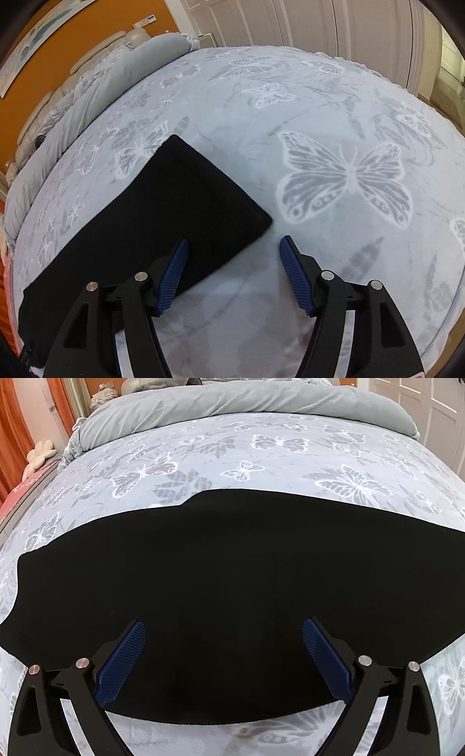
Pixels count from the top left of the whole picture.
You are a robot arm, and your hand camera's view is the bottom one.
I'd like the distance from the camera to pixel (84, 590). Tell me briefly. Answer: Pixel (84, 590) lies at roughly 6.4 inches from the camera.
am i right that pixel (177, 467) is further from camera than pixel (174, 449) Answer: No
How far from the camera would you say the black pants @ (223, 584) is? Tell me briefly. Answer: Relative to the camera, the black pants @ (223, 584) sits at a depth of 6.2 inches.
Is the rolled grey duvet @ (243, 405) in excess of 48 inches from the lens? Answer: No
